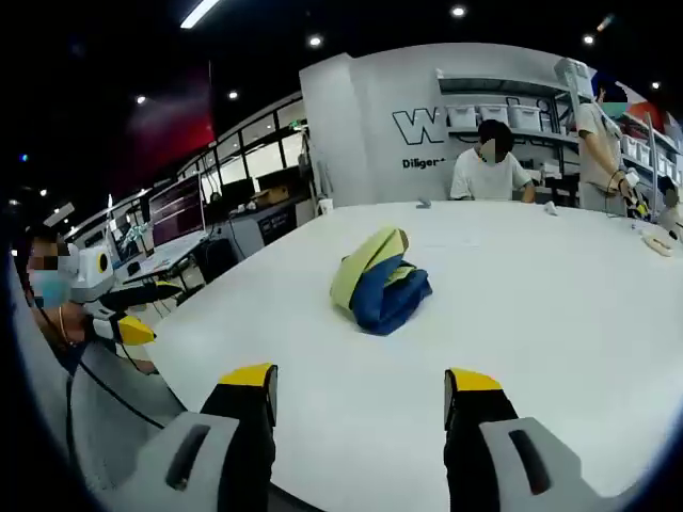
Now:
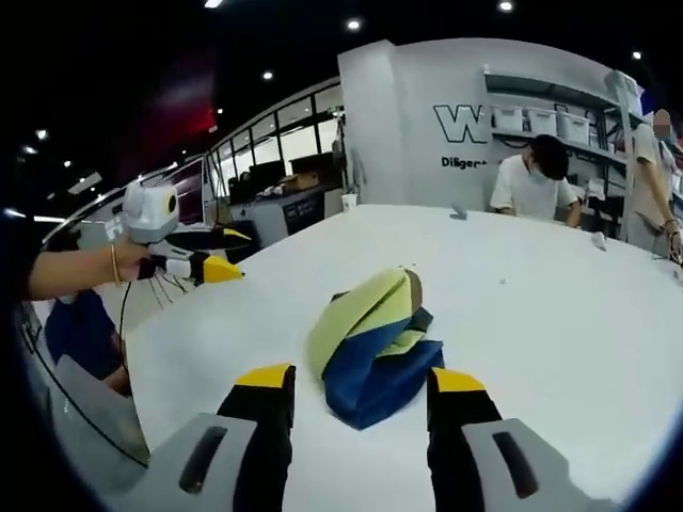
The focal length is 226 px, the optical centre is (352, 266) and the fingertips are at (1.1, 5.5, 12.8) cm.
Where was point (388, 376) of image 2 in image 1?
[396, 295]
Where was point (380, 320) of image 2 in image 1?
[385, 256]
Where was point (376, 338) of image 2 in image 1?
[383, 269]
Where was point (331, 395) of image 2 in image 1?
[360, 313]
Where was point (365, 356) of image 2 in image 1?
[377, 286]
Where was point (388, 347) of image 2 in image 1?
[392, 274]
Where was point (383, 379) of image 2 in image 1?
[393, 297]
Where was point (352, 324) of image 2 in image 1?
[366, 263]
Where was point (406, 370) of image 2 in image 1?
[407, 288]
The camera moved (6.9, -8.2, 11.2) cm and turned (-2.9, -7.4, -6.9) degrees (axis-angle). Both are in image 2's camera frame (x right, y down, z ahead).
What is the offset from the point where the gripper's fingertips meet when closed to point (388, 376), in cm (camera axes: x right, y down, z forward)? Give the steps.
Same point in image 1: (396, 295)
Lens distortion: too large to triangulate
Depth ≈ 22.5 cm
Right of the camera ≈ 4.0 cm
Down from the camera ≈ 12.1 cm
From the fingertips = (right, down, depth) − fingertips = (4.0, 12.1, 22.5) − (1.1, 5.5, 12.8) = (2.9, 6.6, 9.7) cm
If I closed now, would that point be between the fingertips? no
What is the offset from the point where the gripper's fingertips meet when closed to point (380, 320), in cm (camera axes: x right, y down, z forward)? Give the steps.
Same point in image 1: (385, 256)
Lens distortion: small
Corrected for the turn = (385, 256) rotated by (2.9, 7.4, 6.9) degrees = (417, 250)
Parallax in y = 250 − 320 = -70 px
Pixels from centre = 250 − 266 = -16 px
Depth = (focal length × move down − pixels from centre × move ahead) / parallax = (226 × (-8.2) − (-16) × 11.2) / (-70) = (-1853.2 − (-179.2)) / (-70) = -1674 / (-70) = 23.9 cm
Right of the camera ≈ 3.0 cm
Down from the camera ≈ 5.9 cm
From the fingertips = (right, down, depth) − fingertips = (3.0, 5.9, 23.9) − (1.1, 5.5, 12.8) = (1.9, 0.4, 11.1) cm
If I closed now, would that point be between the fingertips? no
